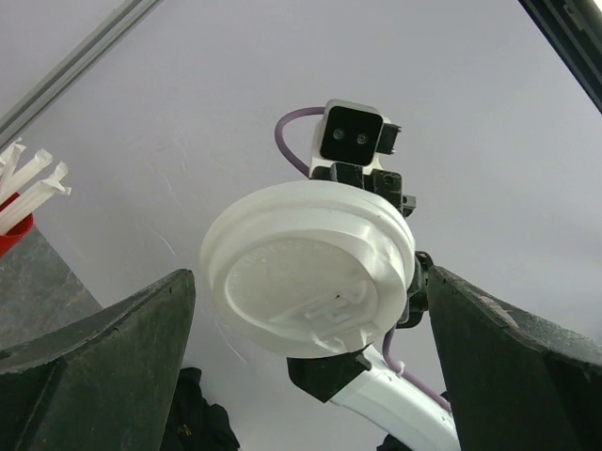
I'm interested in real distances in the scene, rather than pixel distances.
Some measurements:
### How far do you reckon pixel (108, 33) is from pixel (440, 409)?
0.802 metres.

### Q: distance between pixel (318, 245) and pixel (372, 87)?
0.637 metres.

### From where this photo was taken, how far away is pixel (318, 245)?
0.158 metres.

